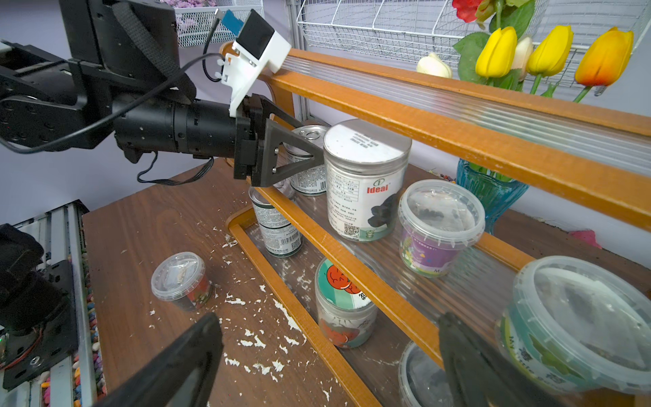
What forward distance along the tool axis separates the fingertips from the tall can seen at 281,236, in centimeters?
The tall can seen at 281,236 is 24.7 centimeters ahead.
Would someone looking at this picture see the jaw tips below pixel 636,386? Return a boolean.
False.
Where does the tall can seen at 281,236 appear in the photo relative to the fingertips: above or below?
In the photo, the tall can seen at 281,236 is above the fingertips.
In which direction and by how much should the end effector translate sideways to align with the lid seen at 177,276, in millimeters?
Approximately 225 millimeters left.
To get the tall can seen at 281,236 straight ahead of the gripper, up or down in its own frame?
You'd move down.
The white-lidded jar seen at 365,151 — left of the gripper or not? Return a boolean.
false
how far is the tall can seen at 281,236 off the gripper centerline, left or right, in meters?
Best guess: 0.077 meters left.
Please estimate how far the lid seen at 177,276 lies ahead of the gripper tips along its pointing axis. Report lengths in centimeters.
Around 19.1 centimeters to go.
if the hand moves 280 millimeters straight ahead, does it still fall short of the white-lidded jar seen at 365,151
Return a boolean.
false
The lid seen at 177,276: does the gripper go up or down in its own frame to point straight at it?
The gripper should go down.
